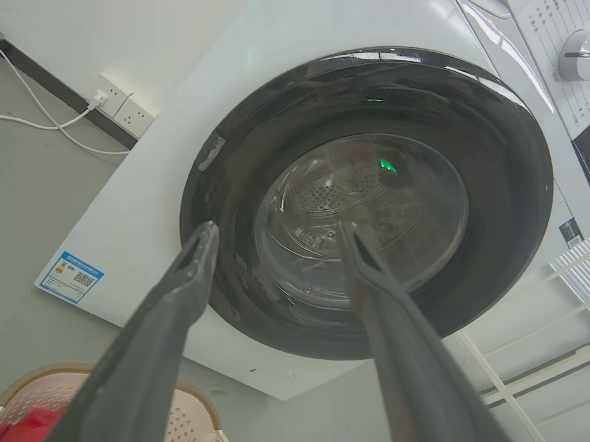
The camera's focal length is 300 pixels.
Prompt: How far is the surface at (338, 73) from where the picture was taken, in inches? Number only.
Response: 12.0

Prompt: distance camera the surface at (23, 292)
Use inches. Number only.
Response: 20.1

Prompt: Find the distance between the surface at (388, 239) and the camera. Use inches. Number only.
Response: 20.6

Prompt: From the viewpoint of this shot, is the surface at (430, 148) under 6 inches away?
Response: No

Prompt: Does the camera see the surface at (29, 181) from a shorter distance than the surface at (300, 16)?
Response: No

